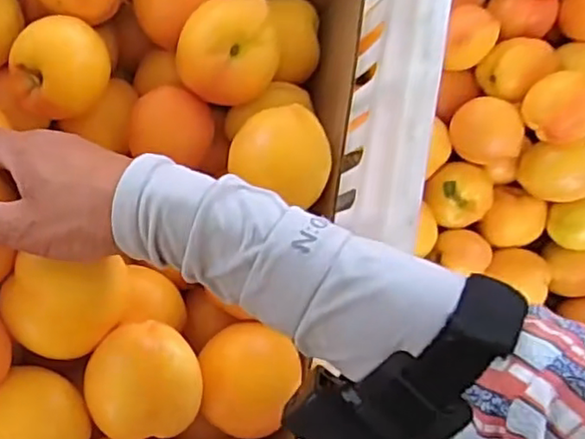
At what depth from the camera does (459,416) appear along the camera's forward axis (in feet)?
0.83

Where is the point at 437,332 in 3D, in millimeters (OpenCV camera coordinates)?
(50, 43, 253)

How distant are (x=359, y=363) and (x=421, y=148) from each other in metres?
0.14

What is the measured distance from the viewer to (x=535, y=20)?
2.229ft

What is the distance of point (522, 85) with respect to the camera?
65.1 cm

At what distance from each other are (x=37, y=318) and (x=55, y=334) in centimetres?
1.4

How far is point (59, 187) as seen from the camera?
274 mm

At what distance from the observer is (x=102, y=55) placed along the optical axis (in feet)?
1.32

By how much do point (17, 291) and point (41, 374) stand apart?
0.05 meters

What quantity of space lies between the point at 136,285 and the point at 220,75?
0.453 ft

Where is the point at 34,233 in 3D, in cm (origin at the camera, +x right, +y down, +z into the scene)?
(-12.0, 0.6, 27.4)

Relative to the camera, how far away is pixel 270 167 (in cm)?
39.6

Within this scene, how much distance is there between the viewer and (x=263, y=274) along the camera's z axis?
0.26 metres

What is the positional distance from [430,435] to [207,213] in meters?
0.12

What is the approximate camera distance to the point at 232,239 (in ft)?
0.86

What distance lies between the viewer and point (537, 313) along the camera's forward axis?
26.5 cm

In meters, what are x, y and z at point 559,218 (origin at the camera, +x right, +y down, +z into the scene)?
(0.235, 0.005, 0.682)

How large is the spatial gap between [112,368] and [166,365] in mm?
32
